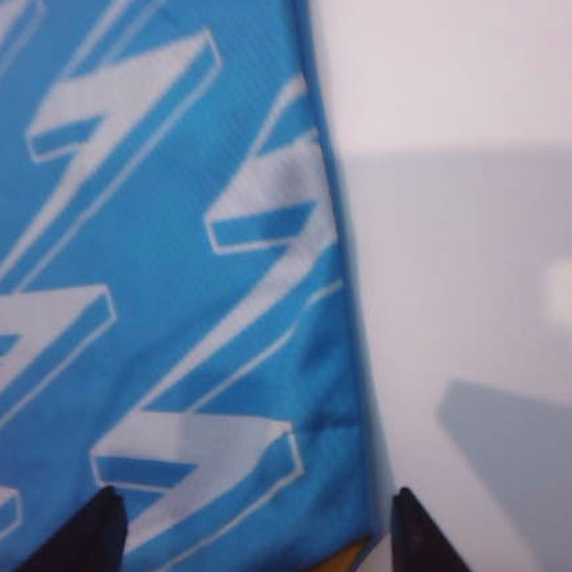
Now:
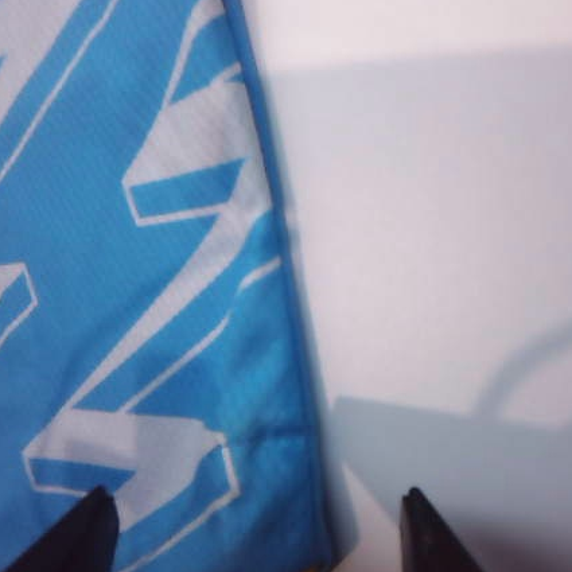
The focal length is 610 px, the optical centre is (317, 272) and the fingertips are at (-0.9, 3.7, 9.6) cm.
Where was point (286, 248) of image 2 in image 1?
[347, 271]
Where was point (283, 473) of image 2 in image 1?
[340, 456]
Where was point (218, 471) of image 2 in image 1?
[284, 454]
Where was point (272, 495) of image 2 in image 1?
[331, 475]
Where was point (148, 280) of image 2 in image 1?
[221, 298]
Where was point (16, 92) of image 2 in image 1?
[114, 143]
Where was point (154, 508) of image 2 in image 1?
[215, 496]
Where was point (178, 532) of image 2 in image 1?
[242, 512]
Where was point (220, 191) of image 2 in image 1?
[292, 226]
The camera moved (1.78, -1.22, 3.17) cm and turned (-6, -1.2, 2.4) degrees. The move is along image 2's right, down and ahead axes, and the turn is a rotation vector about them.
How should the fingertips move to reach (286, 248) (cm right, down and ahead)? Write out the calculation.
Same point in image 1: (347, 271)
Lens distortion: small
Corrected for the turn = (347, 271) rotated by (6, 1.2, -2.4) degrees = (359, 205)
Shift in x = 359 - 286 = 73 px
Pixels from centre = 359 - 317 = 42 px
Depth = (focal length · move right - pixels from centre · move ahead) / shift = (610 · 1.78 - 42 · 3.17) / 73 = (1085.8 - 133.14) / 73 = 952.66 / 73 = 13.1 cm
Right of the camera = (x - centre x) · depth / focal length = (286 - 317) · 13.1 / 610 = -0.7 cm
Down from the camera = (y - centre y) · depth / focal length = (248 - 272) · 13.1 / 610 = -0.5 cm
From the fingertips = (right, down, depth) - fingertips = (-0.7, -0.5, 13.1) - (-0.9, 3.7, 9.6) = (0.2, -4.2, 3.5) cm
Between the fingers? no
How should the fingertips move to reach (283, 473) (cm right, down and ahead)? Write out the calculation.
Same point in image 1: (340, 456)
Lens distortion: small
Corrected for the turn = (340, 456) rotated by (6, 1.2, -2.4) degrees = (358, 387)
Shift in y = 387 - 473 = -86 px
Pixels from centre = 387 - 272 = 115 px
Depth = (focal length · move down - pixels from centre · move ahead) / shift = (610 · (-1.22) - 115 · 3.17) / (-86) = (-744.2 - 364.55) / (-86) = -1108.75 / (-86) = 12.9 cm
Right of the camera = (x - centre x) · depth / focal length = (283 - 317) · 12.9 / 610 = -0.7 cm
Down from the camera = (y - centre y) · depth / focal length = (473 - 272) · 12.9 / 610 = 4.3 cm
From the fingertips = (right, down, depth) - fingertips = (-0.7, 4.3, 12.9) - (-0.9, 3.7, 9.6) = (0.2, 0.6, 3.3) cm
Between the fingers? no
